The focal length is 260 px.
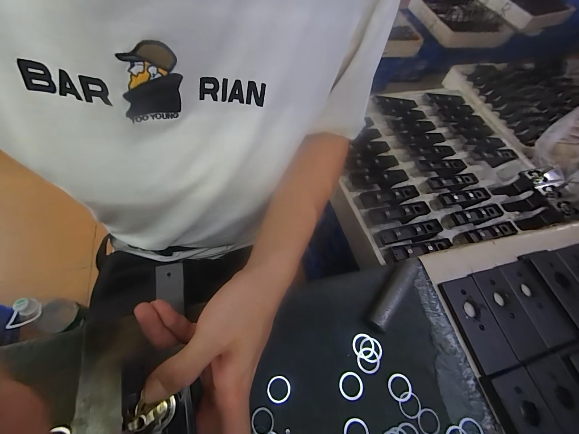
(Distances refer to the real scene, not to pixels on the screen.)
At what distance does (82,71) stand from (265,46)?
0.122 m

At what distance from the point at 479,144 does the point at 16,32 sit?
88.8cm

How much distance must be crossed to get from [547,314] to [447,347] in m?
0.147

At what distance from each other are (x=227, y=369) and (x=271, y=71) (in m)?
0.231

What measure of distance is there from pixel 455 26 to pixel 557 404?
2.193m

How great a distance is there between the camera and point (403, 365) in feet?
0.967

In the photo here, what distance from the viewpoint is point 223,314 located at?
192mm

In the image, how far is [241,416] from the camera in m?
0.189

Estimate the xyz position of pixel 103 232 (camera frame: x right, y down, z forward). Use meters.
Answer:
(-0.795, 0.064, 1.127)

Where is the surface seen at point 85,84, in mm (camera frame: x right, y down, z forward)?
(-132, -86, 170)

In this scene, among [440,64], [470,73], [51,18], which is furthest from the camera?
[440,64]

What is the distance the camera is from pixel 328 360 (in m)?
0.289

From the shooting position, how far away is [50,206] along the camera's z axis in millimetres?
985

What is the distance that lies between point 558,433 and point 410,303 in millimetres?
173

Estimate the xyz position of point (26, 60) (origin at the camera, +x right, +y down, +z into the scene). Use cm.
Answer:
(-15.9, -9.4, 15.9)

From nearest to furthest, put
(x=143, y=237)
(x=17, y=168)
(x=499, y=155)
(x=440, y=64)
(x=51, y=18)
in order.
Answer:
(x=51, y=18)
(x=143, y=237)
(x=499, y=155)
(x=17, y=168)
(x=440, y=64)

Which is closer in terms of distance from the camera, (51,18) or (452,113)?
(51,18)

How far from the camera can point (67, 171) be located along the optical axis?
231mm

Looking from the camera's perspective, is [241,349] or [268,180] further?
[268,180]

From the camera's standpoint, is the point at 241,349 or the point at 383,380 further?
the point at 383,380

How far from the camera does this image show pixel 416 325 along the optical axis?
12.57 inches

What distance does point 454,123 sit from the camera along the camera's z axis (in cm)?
74.9

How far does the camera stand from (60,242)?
38.46 inches
